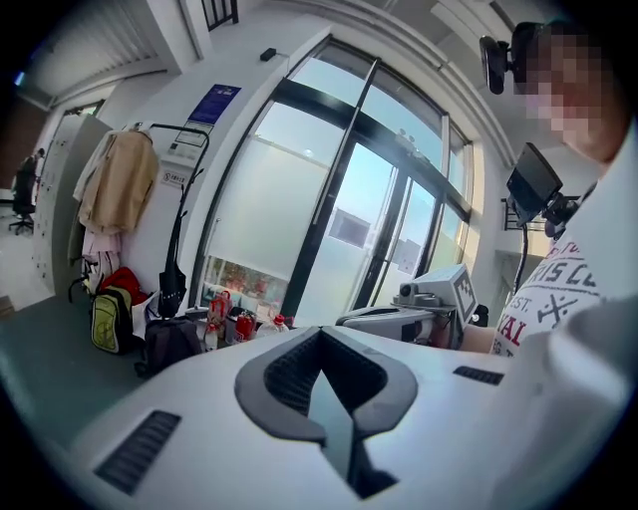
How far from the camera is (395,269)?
1770mm

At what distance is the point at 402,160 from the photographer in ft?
5.324

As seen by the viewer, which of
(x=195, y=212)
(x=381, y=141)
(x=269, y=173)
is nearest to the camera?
(x=195, y=212)

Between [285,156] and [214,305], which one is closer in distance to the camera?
[214,305]

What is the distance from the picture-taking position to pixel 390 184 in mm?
1657

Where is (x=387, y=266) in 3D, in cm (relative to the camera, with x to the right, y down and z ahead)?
(81.7, 14.4, 171.3)

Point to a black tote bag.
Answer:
(172, 277)

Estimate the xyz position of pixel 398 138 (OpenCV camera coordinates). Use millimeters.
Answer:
(1002, -1471, 1503)

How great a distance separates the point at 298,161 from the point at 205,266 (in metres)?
1.339

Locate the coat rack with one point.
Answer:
(196, 130)

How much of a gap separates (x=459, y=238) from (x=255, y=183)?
10.791ft

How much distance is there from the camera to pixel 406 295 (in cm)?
18.9

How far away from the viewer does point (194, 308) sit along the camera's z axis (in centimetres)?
107.3

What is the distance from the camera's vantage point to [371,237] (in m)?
1.663

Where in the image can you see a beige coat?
[120, 179]

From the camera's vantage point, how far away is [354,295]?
1692mm

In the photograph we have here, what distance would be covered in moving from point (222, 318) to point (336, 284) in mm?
1153

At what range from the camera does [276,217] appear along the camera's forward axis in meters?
1.423

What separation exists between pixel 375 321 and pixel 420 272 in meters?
2.219

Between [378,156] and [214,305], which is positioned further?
[378,156]
